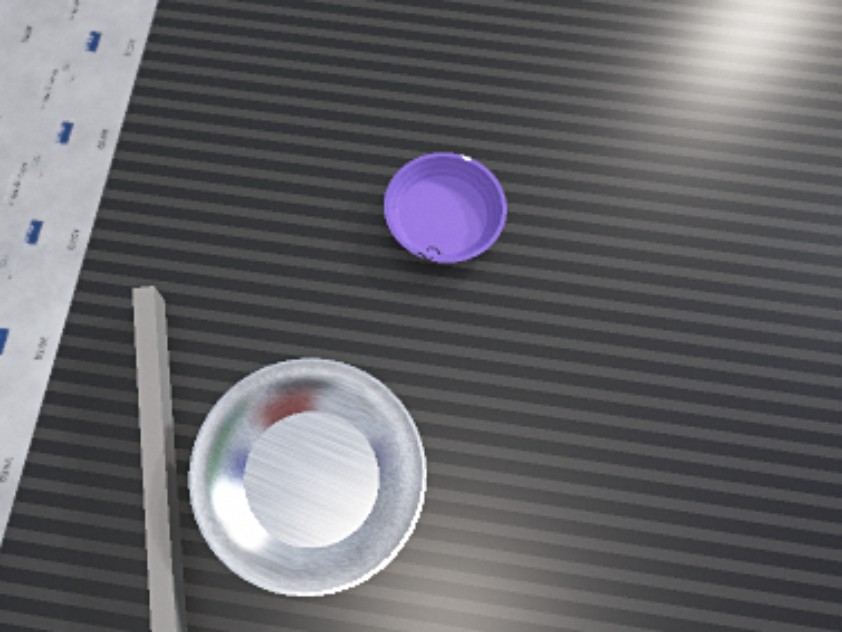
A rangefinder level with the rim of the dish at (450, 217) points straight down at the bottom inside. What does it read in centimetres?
0.7
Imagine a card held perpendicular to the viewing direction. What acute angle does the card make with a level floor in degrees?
21
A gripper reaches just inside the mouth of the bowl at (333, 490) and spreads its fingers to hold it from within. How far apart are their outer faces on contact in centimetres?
8.3
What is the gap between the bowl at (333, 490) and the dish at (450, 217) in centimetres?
5.9
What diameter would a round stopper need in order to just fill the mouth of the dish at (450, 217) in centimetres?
4.8
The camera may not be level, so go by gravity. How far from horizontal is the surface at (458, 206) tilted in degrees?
0
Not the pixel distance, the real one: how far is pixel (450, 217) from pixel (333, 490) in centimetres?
12.7
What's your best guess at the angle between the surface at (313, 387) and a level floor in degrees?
42
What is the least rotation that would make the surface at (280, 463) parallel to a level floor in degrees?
0
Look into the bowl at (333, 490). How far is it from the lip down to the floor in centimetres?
1.8
